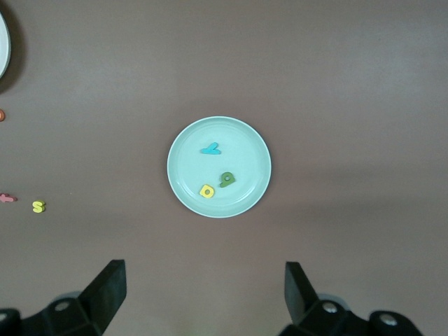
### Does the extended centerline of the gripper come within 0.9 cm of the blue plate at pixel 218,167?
No.

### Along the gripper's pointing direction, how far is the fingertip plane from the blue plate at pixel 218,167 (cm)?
37.8 cm.

